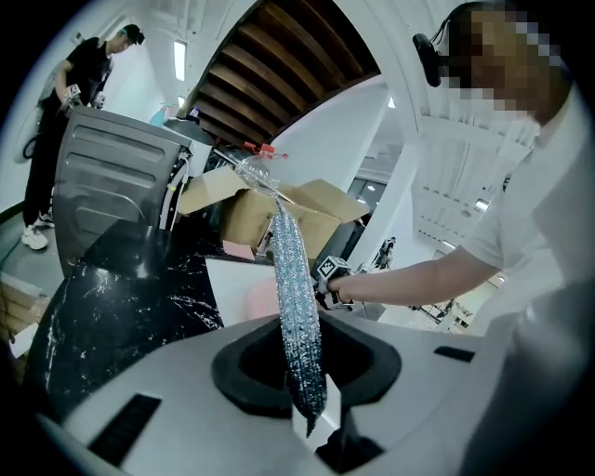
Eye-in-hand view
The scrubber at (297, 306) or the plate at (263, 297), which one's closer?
the scrubber
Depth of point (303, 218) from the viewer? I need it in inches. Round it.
25 inches
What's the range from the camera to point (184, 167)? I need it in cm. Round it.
41 centimeters
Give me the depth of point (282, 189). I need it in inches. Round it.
42 inches
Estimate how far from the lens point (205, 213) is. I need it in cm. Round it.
121 centimeters
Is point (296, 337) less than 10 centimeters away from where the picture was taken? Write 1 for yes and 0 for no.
1
